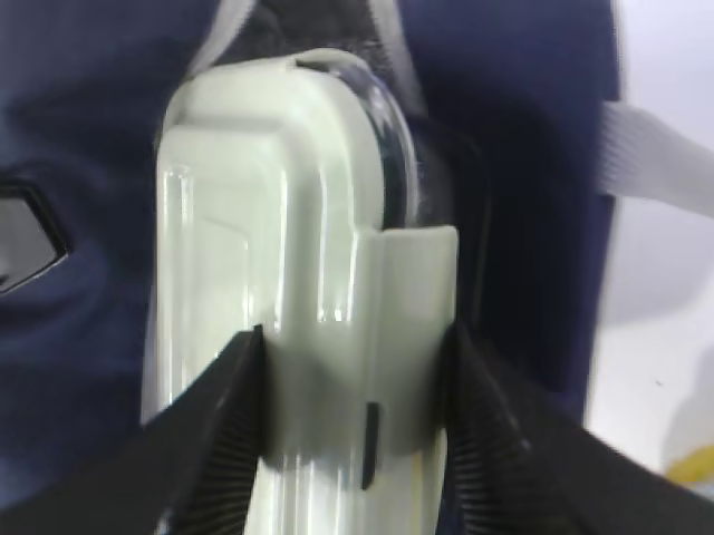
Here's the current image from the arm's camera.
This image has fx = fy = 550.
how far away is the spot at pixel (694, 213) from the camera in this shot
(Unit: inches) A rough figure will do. 10 inches
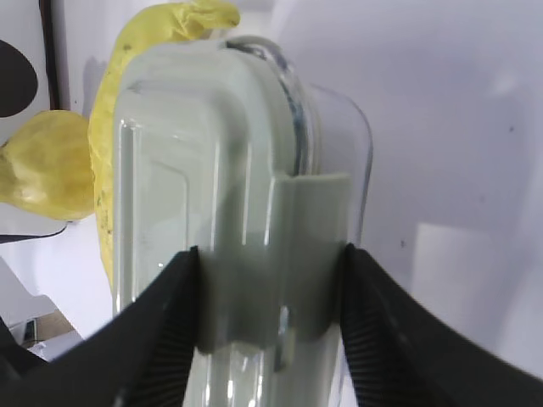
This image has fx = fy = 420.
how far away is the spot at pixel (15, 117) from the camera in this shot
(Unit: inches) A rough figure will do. 12 inches
